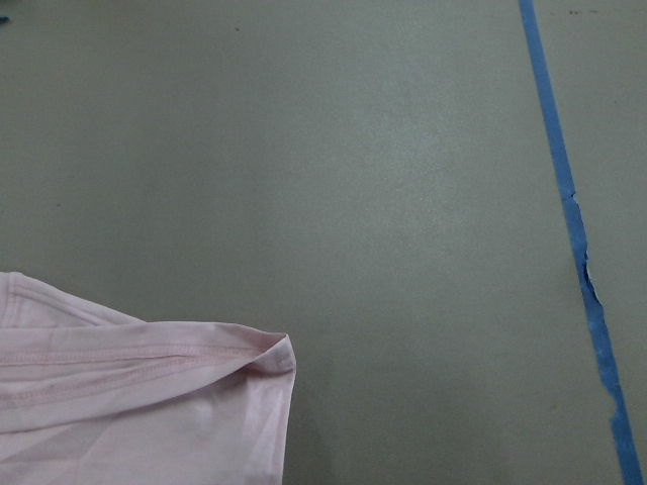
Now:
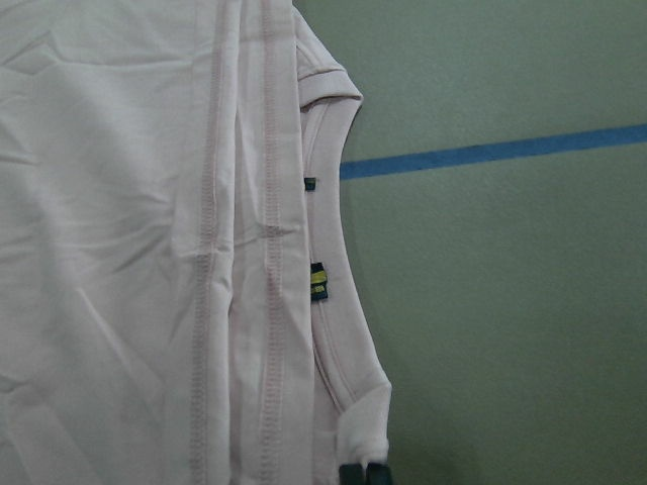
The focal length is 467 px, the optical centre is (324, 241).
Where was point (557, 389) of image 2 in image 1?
out of view
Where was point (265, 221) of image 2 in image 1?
out of view
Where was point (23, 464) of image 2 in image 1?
out of view
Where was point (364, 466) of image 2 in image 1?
out of view
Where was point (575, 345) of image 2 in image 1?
out of view
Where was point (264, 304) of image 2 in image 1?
out of view
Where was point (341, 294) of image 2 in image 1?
out of view
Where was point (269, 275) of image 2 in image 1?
out of view
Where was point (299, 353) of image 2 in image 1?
out of view
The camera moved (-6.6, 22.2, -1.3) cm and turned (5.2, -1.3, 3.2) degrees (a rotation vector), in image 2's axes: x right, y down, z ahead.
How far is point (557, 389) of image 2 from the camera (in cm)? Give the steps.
In image 1: out of view, so can't triangulate
Depth by eye ≈ 18.0 cm
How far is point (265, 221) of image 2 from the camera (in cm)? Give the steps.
In image 1: out of view, so can't triangulate
Depth by eye ≈ 21.6 cm
